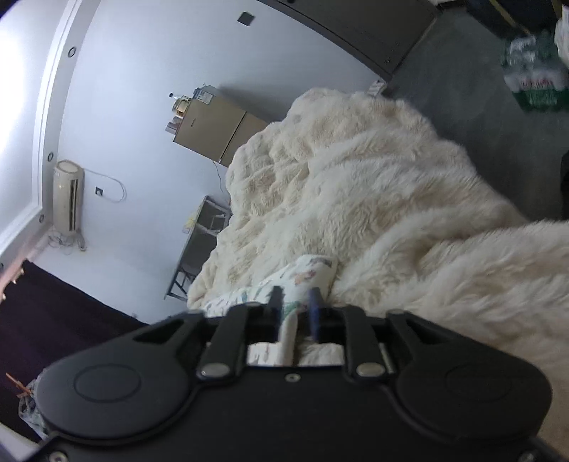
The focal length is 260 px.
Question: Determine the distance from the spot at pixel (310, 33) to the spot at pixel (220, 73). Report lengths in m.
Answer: 0.71 m

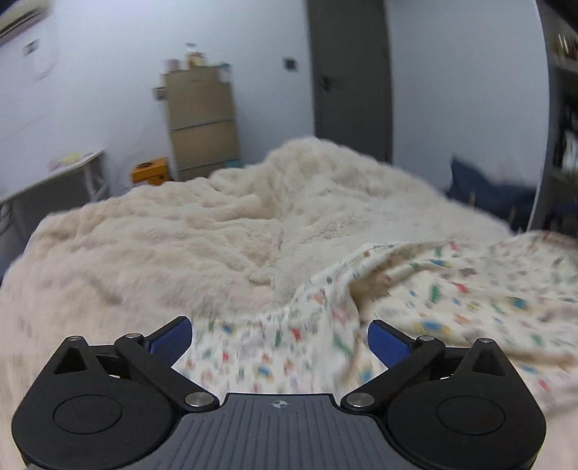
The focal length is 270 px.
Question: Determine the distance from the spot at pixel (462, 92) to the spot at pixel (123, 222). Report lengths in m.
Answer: 2.18 m

